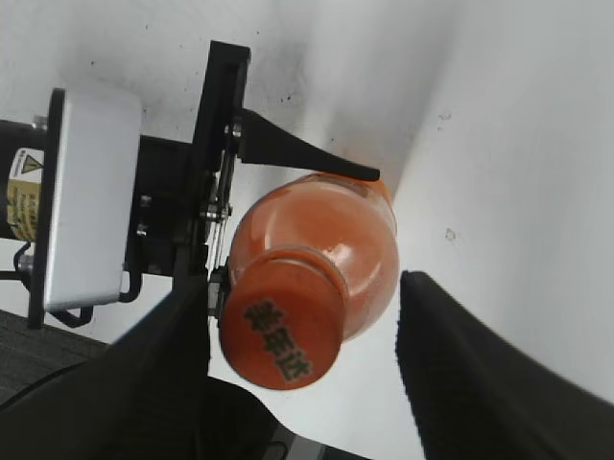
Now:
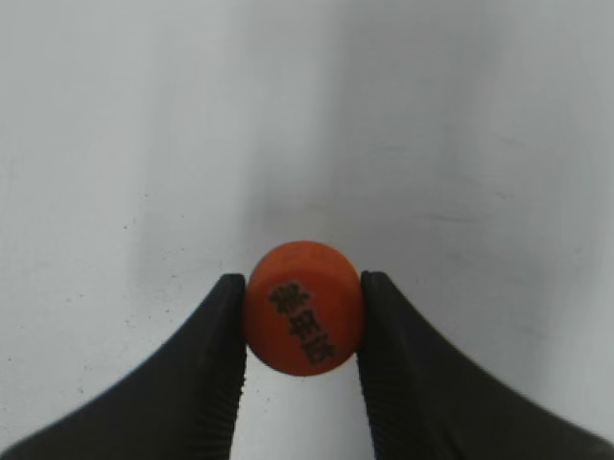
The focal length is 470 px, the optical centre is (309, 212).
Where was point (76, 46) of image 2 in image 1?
[536, 22]
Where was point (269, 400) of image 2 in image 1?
[588, 208]
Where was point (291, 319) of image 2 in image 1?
moved
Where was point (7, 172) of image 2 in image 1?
[485, 77]
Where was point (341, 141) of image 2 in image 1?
out of view
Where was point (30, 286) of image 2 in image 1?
[481, 133]
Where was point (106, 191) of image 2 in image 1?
[532, 94]
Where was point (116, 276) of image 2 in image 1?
[526, 136]
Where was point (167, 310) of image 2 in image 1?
[547, 157]
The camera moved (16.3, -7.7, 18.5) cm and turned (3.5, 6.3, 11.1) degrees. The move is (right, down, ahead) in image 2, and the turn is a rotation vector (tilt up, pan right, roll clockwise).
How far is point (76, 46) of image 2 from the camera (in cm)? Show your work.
In image 1: (536, 22)
Lens distortion: small
Corrected for the turn = (536, 22) rotated by (-3.5, -6.3, -11.1) degrees = (436, 29)
Shift in x = 436 − 76 = 360 px
Pixels from centre = 436 − 309 = 127 px
Depth = (focal length × move right − pixels from centre × move ahead) ÷ shift = (470 × 16.3 − 127 × 18.5) ÷ 360 = (7661 − 2349.5) ÷ 360 = 5311.5 ÷ 360 = 14.8 cm
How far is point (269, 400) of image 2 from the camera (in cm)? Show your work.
In image 1: (588, 208)
Lens distortion: small
Corrected for the turn = (588, 208) rotated by (-3.5, -6.3, -11.1) degrees = (519, 190)
Shift in x = 519 − 269 = 250 px
Pixels from centre = 519 − 309 = 210 px
Depth = (focal length × move right − pixels from centre × move ahead) ÷ shift = (470 × 16.3 − 210 × 18.5) ÷ 250 = (7661 − 3885) ÷ 250 = 3776 ÷ 250 = 15.1 cm
